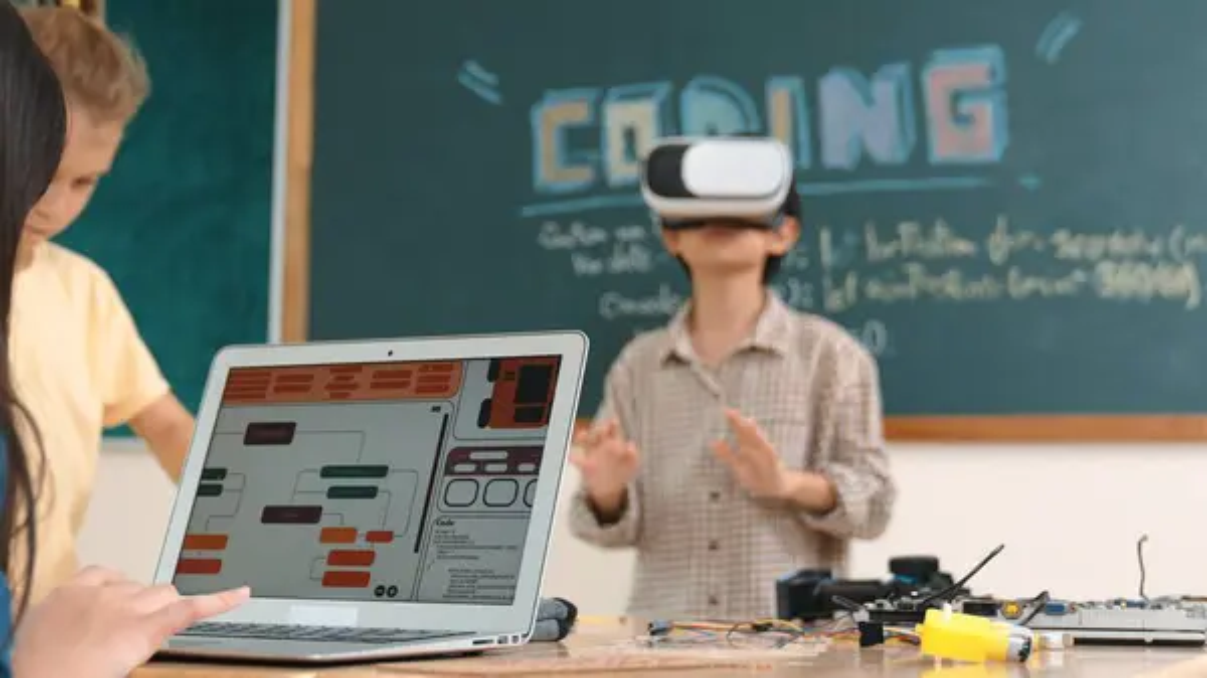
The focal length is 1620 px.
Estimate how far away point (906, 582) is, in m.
1.64
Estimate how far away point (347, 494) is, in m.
1.32
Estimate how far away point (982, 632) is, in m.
1.16
